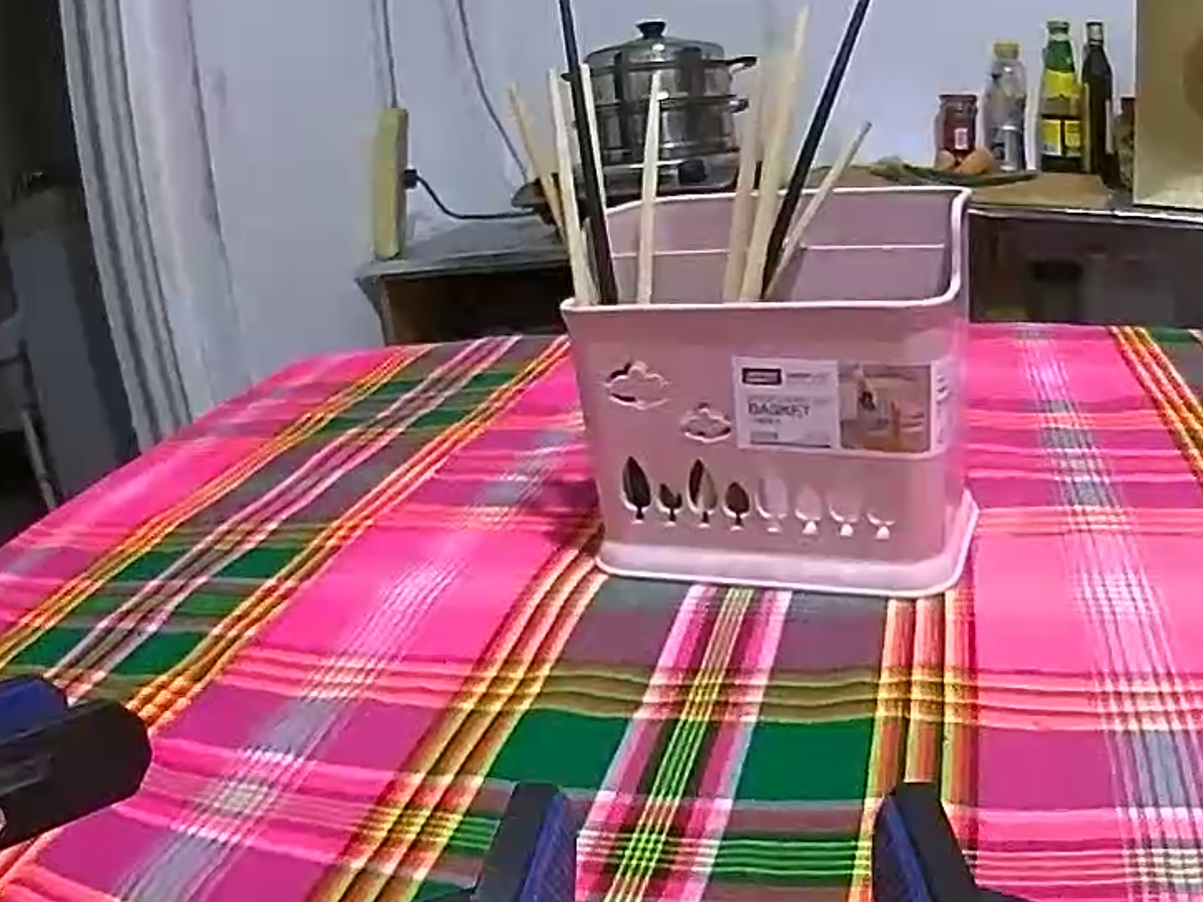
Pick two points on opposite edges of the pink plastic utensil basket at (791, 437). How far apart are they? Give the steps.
Physical size ≈ 14.3 cm
Edge pixels: (582, 398), (962, 390)
Size in the image = √((962 − 582)² + (398 − 390)²) = 380 px
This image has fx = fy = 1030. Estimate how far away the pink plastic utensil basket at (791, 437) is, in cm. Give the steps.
Depth = focal length × physical size ÷ size in the image = 1030 × 14.3 ÷ 380 = 38.8 cm
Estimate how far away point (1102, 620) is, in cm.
34.2
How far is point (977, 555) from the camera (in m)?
0.398
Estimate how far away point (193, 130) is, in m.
1.156
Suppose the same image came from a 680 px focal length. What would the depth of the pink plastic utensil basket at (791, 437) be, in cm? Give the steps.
Depth = focal length × physical size ÷ size in the image = 680 × 14.3 ÷ 380 = 25.6 cm
